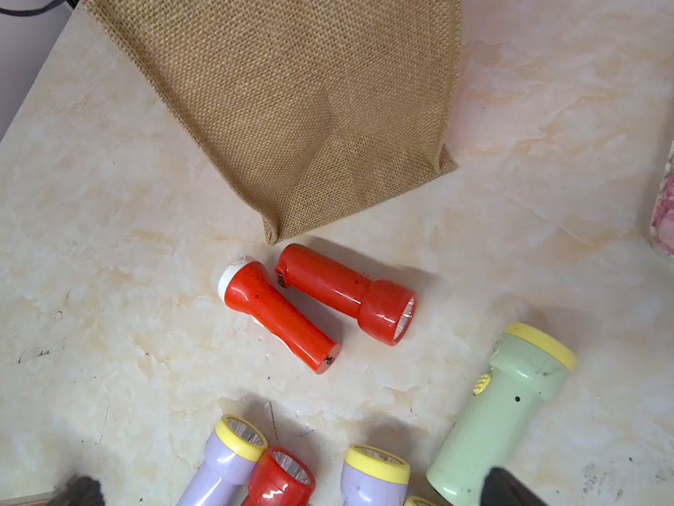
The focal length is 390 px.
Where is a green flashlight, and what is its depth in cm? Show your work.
Position in the image: (534, 362)
Opposite edges: (442, 496), (548, 335)
Span in the image = √((548 − 442)² + (496 − 335)²) = 193 px
Actual span ≈ 12.1 cm
Distance from the camera = focal length × actual span / span in the image = 390 × 12.1 / 193 = 24.5 cm
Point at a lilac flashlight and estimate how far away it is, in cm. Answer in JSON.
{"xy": [233, 446], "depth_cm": 30.0}
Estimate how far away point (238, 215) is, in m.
0.423
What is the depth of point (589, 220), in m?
0.311
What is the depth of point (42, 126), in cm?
59.5
